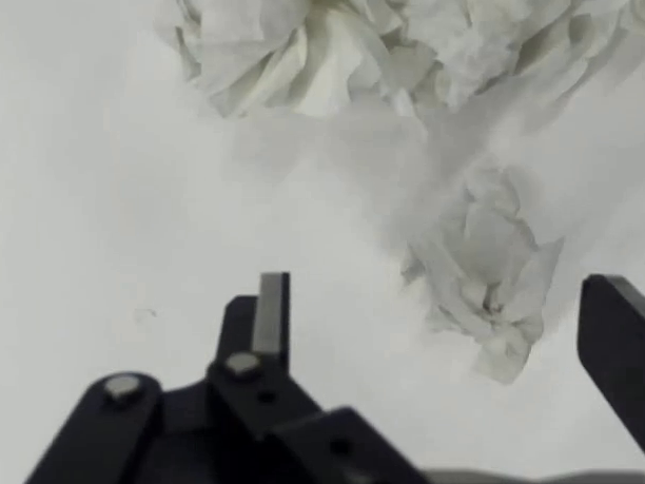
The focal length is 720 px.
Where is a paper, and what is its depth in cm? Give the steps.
Pixel: (275, 19)
Endpoints: (158, 16), (396, 16)
Apparent size = 396 − 158 = 238 px
True size ≈ 5.5 cm
Depth = focal length × true size / apparent size = 720 × 5.5 / 238 = 16.6 cm
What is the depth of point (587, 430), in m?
0.265
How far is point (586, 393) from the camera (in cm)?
25.6
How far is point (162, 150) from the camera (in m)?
0.201
